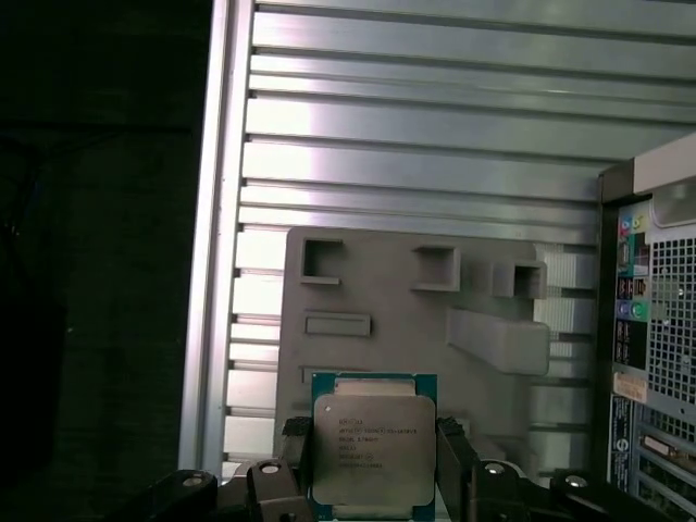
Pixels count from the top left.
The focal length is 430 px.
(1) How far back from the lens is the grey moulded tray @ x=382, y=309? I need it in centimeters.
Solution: ~37.1 cm
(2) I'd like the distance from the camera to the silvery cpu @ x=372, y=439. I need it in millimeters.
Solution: ~148 mm
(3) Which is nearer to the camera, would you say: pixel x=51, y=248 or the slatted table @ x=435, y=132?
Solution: the slatted table @ x=435, y=132
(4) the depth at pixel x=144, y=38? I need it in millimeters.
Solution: ~1218 mm
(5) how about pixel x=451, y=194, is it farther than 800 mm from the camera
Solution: no
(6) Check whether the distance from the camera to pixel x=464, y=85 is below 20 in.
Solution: yes
